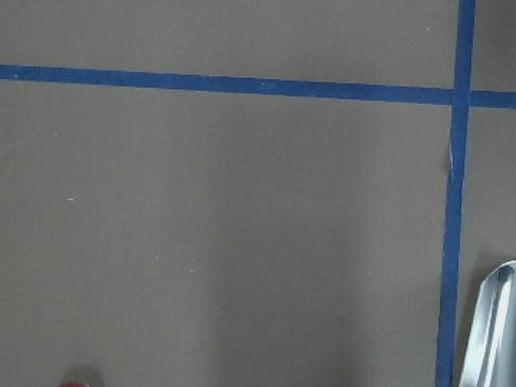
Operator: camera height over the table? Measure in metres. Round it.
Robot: Roughly 0.40 m.
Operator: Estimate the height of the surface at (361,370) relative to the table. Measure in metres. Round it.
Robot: Roughly 0.00 m.
